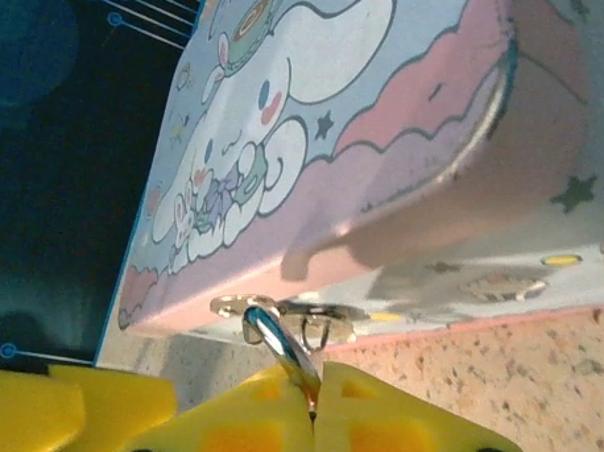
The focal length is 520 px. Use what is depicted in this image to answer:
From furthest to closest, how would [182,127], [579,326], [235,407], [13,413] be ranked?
[182,127]
[13,413]
[579,326]
[235,407]

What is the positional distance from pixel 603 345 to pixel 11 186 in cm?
65.3

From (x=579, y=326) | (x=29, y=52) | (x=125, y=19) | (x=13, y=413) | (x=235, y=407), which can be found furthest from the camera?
(x=125, y=19)

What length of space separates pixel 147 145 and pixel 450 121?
0.669m

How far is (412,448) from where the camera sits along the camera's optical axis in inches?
2.83

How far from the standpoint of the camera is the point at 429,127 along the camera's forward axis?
6.7 cm

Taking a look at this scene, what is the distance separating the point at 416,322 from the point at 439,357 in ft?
0.072

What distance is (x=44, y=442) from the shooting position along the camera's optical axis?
0.471 ft

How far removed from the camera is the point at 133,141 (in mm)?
677

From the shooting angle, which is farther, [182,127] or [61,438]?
[182,127]

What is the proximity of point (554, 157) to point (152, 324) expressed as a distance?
0.129 m

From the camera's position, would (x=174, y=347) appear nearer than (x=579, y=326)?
No

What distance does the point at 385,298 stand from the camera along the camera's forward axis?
113mm

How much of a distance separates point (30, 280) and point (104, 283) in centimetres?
8.5

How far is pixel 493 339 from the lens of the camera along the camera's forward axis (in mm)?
140

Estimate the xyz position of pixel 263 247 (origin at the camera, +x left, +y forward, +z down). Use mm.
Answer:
(8, 100, 4)

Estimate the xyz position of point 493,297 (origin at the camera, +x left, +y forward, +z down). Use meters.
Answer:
(-0.041, 0.110, 0.015)

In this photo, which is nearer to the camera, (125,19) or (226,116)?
(226,116)

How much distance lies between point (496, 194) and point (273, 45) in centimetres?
8.1

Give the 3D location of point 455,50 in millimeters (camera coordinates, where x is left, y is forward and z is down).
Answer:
(-20, 66, -23)

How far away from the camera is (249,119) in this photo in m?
0.128

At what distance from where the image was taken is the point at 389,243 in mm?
80

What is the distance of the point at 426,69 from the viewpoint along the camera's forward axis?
0.070 m
